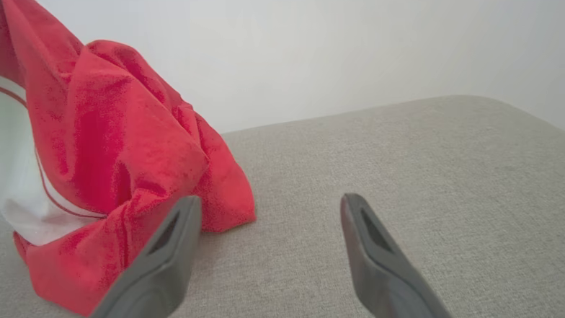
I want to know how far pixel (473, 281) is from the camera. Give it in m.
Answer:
roughly 0.213 m
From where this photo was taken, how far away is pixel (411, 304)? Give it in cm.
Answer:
roughly 6.9 cm
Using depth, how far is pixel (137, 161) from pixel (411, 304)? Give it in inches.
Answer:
roughly 6.5 in
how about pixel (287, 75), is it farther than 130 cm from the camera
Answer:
no
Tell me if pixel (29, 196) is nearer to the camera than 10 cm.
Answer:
no
